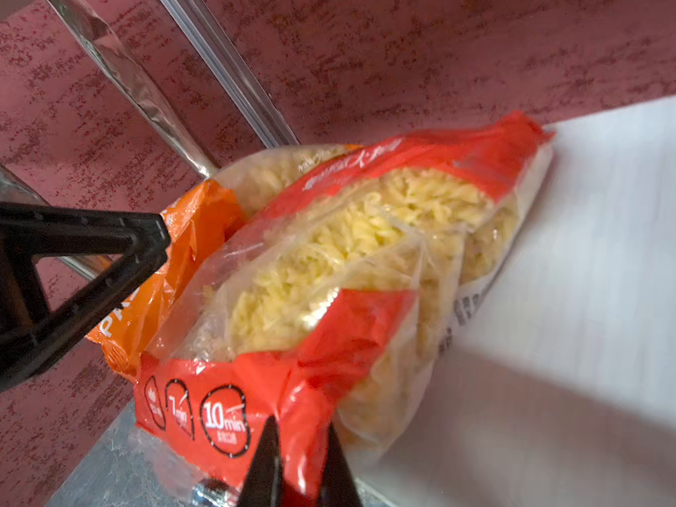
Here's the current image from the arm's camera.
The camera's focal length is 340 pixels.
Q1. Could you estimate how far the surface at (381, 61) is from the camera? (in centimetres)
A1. About 34.5 cm.

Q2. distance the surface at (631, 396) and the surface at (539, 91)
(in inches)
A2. It's about 9.9 in.

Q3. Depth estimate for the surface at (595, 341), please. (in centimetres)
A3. Close to 12.7 cm.

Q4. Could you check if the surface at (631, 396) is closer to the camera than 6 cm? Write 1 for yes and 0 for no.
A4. 0

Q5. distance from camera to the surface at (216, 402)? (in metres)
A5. Its depth is about 0.111 m.

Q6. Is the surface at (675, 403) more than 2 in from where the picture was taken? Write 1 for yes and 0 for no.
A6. 1

